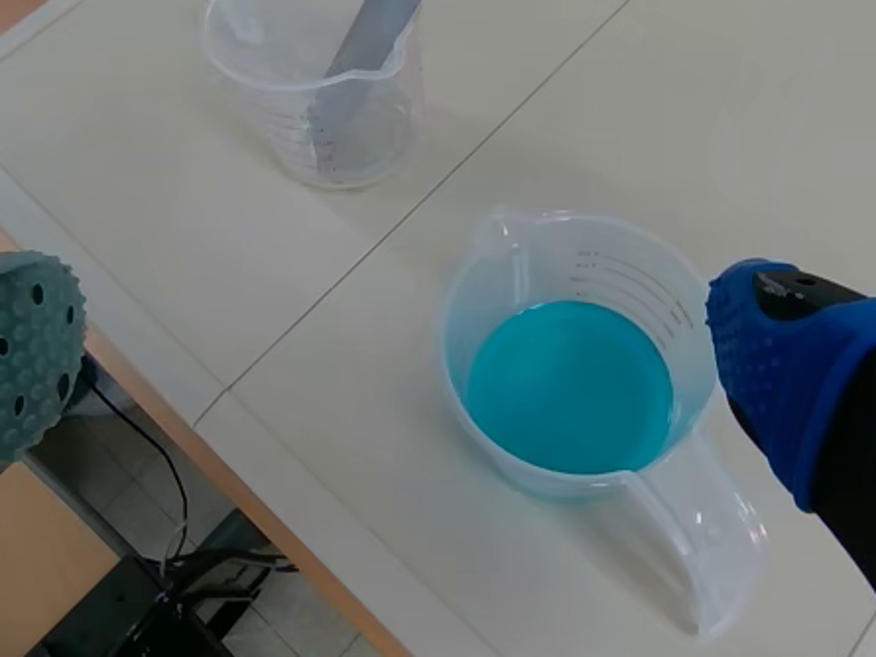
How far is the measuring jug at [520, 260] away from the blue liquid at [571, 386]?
It comes to 6.4 centimeters.
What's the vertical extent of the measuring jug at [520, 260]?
Its top is 8.7 centimeters up.
